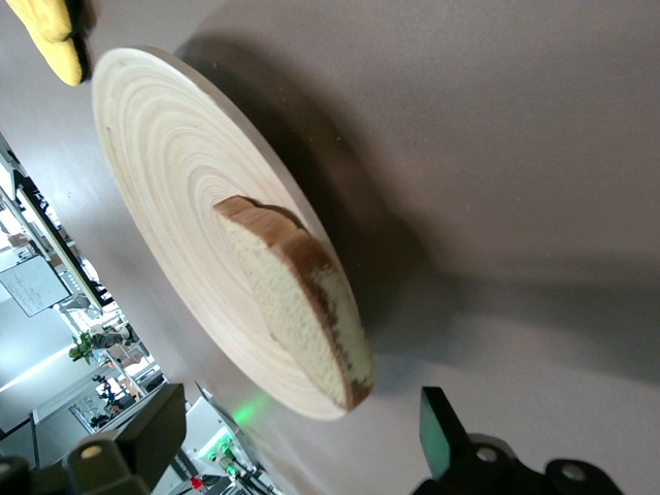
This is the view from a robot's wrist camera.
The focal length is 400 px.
State the gripper-frame displacement from the fingertips to the bread slice at 301,291.
(1) 3 millimetres left, then 40 millimetres up, then 15 millimetres forward
(2) 3 millimetres left, then 40 millimetres down, then 15 millimetres forward

(1)

